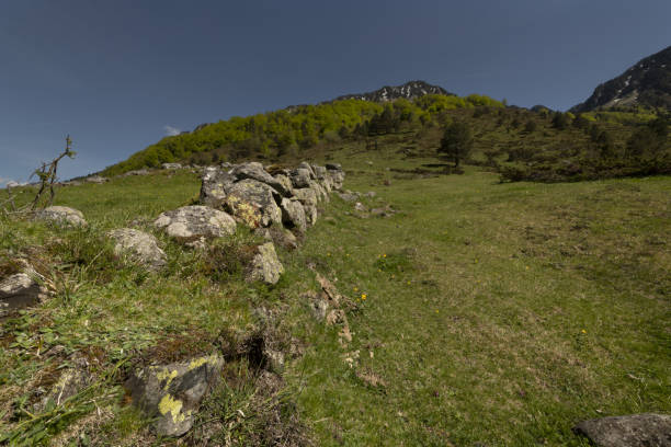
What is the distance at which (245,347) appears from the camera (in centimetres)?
432

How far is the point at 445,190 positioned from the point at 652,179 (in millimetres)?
19405

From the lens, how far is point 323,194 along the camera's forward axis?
21.7 meters

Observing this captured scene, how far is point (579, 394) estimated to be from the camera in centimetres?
654

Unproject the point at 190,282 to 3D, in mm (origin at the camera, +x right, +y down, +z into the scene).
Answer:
(-3402, 1374, 5383)

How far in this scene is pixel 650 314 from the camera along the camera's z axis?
9.26 metres

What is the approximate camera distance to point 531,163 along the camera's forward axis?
5519 centimetres

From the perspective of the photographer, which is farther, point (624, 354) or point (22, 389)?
point (624, 354)

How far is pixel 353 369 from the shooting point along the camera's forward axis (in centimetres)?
646

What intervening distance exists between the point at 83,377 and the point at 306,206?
43.6 feet

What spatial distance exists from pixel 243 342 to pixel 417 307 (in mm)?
8139

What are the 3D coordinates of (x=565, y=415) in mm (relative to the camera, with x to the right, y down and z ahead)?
(5985, 5014, 5988)

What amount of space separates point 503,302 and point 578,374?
3511 mm

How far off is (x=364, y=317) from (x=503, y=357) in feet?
15.8

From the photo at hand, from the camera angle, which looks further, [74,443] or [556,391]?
[556,391]

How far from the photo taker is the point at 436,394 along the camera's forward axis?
6.46m

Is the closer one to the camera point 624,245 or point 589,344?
point 589,344

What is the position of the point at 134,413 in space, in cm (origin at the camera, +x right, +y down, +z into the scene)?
(-247, 233, 282)

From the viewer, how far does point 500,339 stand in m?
8.55

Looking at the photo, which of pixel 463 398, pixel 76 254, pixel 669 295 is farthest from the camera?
pixel 669 295

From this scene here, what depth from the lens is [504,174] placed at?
3844 cm

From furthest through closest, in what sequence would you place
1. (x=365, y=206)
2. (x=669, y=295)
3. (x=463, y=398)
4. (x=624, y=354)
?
(x=365, y=206)
(x=669, y=295)
(x=624, y=354)
(x=463, y=398)

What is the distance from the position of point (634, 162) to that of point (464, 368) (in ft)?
131
